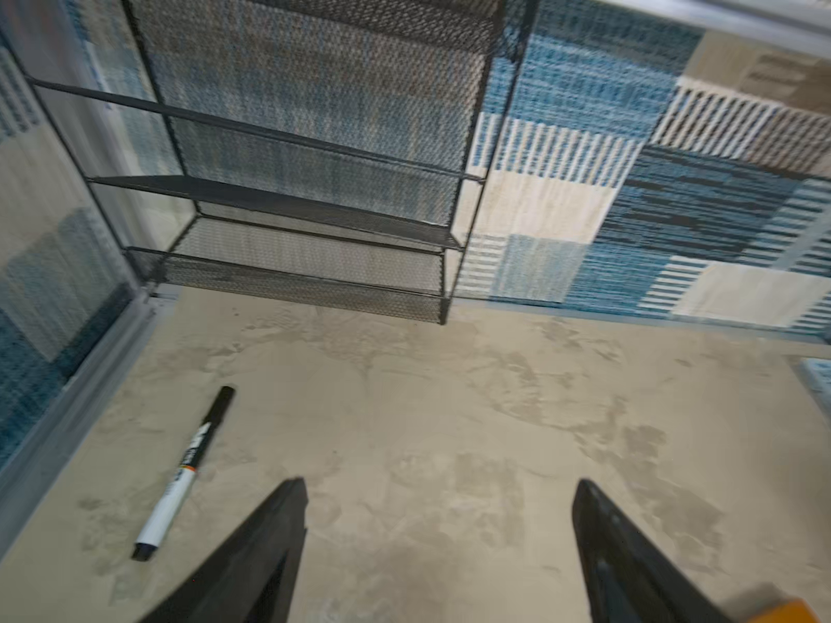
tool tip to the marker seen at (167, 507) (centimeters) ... 31.9
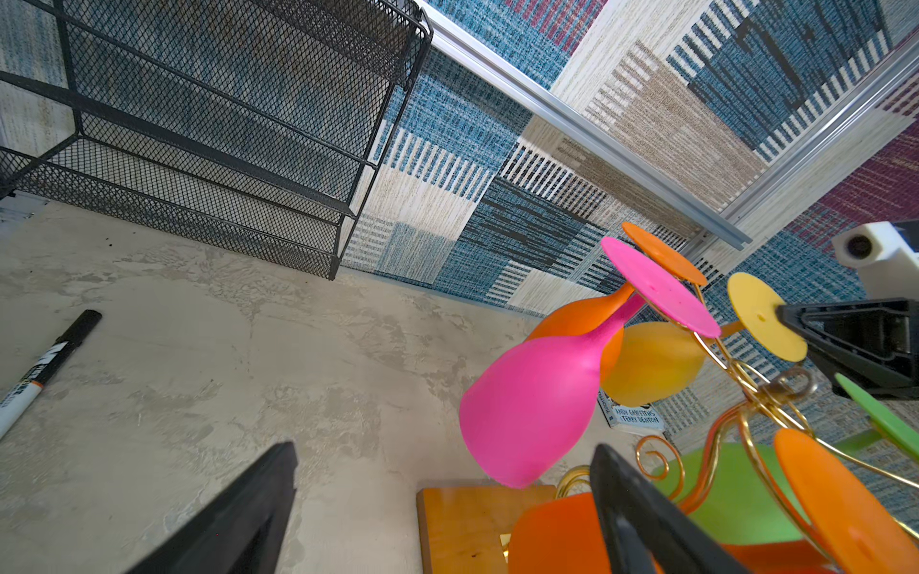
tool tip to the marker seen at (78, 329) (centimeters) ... 42.5
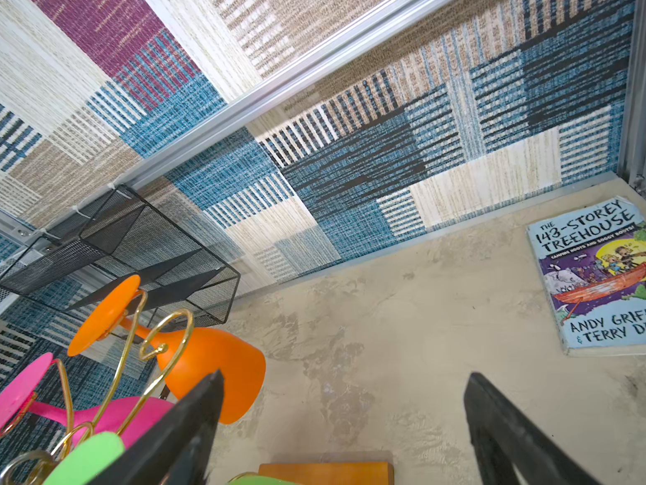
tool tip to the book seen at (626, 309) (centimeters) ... 41.1
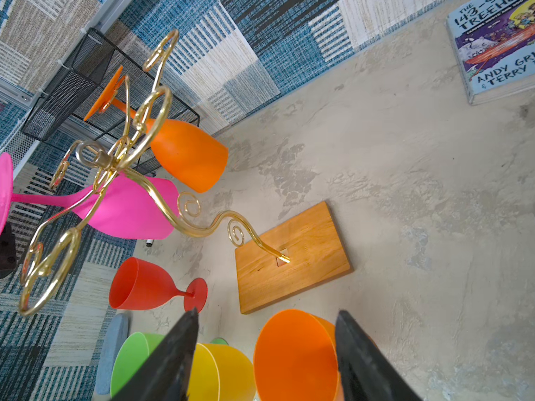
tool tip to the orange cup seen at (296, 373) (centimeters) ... 19.8
